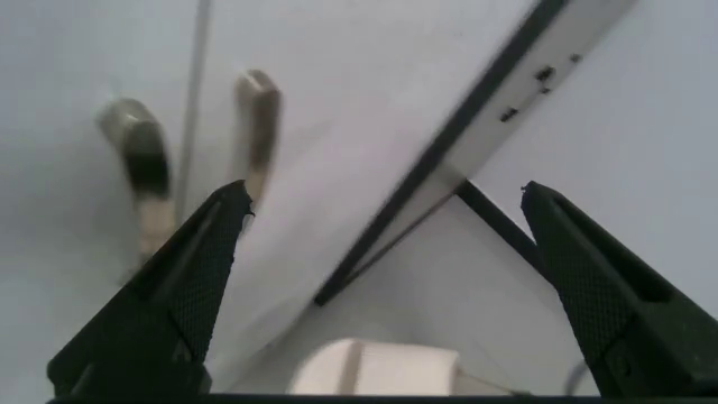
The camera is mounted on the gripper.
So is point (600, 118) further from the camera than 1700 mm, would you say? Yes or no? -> No
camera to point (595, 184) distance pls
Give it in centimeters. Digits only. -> 101.0
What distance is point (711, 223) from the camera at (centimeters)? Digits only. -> 88.1
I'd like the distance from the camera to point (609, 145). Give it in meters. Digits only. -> 0.957
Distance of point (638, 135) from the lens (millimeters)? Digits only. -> 914
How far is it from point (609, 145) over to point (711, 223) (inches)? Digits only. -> 11.6
